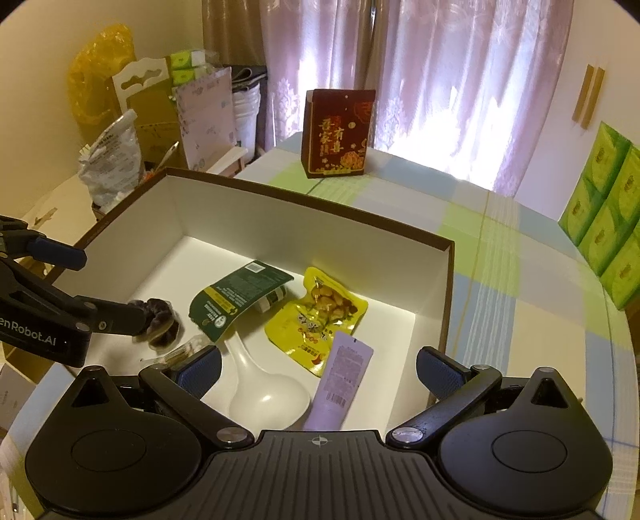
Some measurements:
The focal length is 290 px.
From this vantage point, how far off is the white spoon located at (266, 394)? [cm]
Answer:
about 25.3 centimeters
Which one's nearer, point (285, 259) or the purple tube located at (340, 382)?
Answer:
the purple tube located at (340, 382)
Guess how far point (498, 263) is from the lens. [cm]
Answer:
about 40.5 centimeters
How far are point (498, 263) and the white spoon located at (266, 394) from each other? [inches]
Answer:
about 15.0 inches
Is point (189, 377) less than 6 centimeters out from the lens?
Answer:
nope
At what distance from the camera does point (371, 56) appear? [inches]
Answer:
about 42.5 inches
